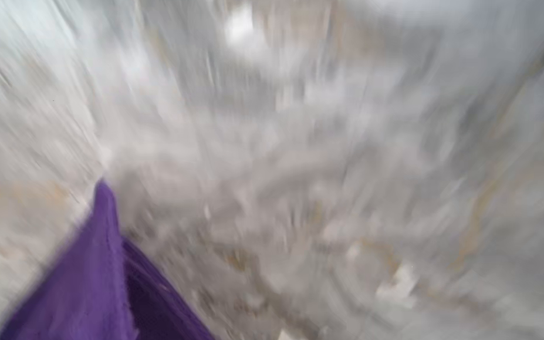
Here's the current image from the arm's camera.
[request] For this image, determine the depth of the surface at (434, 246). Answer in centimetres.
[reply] The camera is separated from the surface at (434, 246) by 17.0 centimetres.
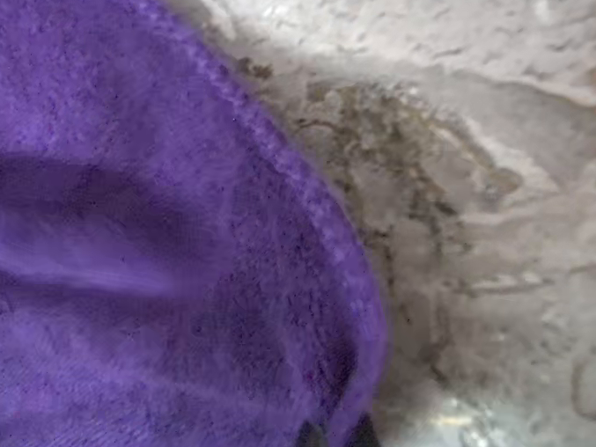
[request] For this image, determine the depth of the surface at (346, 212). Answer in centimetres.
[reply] The camera is separated from the surface at (346, 212) by 11.0 centimetres.
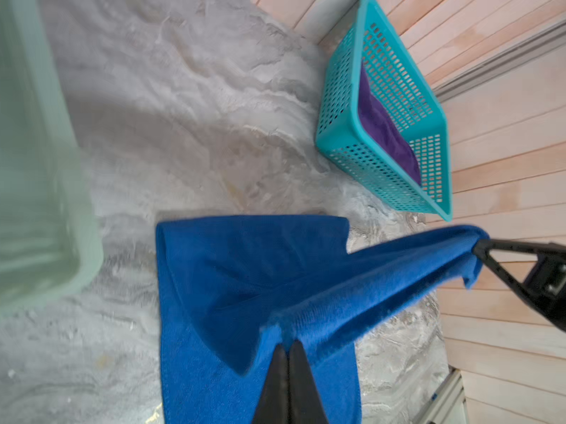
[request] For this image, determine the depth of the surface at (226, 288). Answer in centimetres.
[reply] The camera is separated from the surface at (226, 288) by 26.0 centimetres.
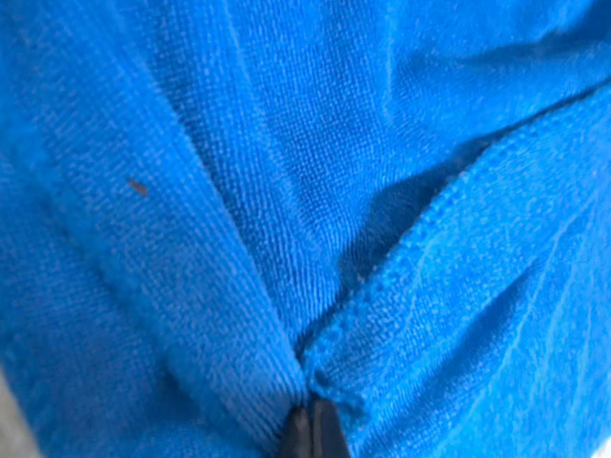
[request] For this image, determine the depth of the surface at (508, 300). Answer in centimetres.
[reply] The camera is separated from the surface at (508, 300) by 12.5 centimetres.
